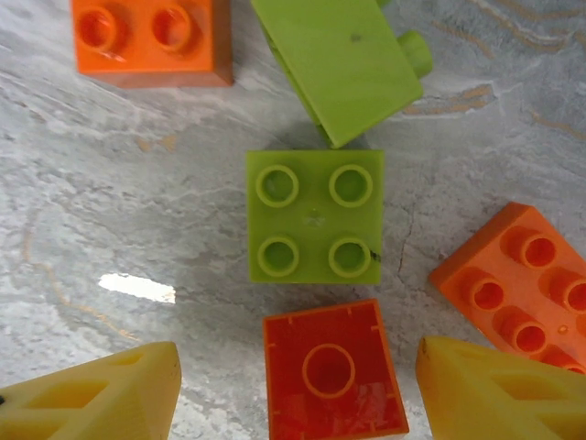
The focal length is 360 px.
- Someone wants to drag the tilted green brick seen at 341,64 to the orange brick seen at 513,276. Do they drag it right or left in the picture?
A: left
B: right
- B: right
- What horizontal direction, left or right, takes the upturned reddish brick seen at 334,371 to the orange brick seen at 513,276 in this picture?
A: right
B: left
- A: right
- Tell me the move, in the camera's own directions (left/right, up/down, forward/back), that brings the square green brick seen at 313,215 to where the upturned reddish brick seen at 334,371 is.
A: 1 cm to the right, 4 cm up and 1 cm forward
B: 1 cm to the right, 4 cm down and 1 cm forward
- B: 1 cm to the right, 4 cm down and 1 cm forward
